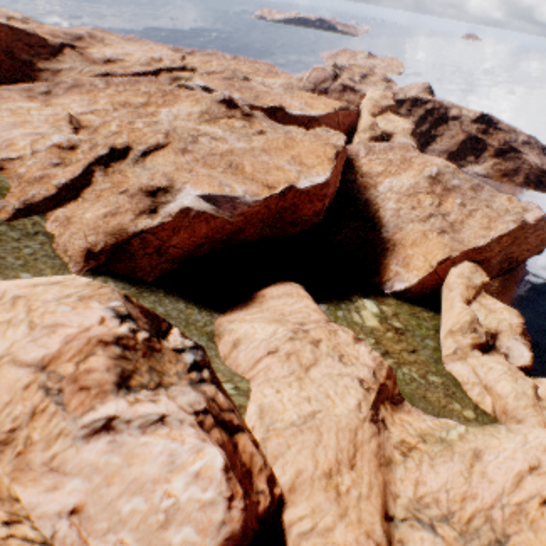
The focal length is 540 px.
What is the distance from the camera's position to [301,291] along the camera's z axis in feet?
133

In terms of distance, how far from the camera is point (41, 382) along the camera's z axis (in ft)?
74.7

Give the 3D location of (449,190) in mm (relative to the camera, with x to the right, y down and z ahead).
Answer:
(21027, -9799, 60901)

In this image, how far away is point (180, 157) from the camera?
46.9 m

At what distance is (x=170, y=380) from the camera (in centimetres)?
2409

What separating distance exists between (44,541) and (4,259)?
70.8 ft

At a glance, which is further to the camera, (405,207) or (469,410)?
(405,207)

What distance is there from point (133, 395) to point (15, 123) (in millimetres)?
37282

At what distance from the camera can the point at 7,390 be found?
22.8 meters

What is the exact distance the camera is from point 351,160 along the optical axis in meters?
70.7

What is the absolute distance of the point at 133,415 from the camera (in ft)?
71.3

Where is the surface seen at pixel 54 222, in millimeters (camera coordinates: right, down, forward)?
(-15193, -3728, 40770)

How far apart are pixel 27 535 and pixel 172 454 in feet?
15.7

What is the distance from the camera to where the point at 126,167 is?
47.2 metres

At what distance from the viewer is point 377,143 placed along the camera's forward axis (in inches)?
2868

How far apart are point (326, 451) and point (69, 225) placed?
82.2 feet

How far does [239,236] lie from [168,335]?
59.8 ft

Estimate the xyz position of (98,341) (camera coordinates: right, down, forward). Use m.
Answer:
(-6.93, 2.74, 23.38)

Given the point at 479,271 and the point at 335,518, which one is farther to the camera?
the point at 479,271

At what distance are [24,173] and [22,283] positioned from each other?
18816mm

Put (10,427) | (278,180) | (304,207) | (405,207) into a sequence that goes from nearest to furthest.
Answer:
(10,427), (278,180), (304,207), (405,207)

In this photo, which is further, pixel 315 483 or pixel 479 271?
pixel 479 271

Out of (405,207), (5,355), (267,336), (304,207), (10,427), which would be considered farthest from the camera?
(405,207)
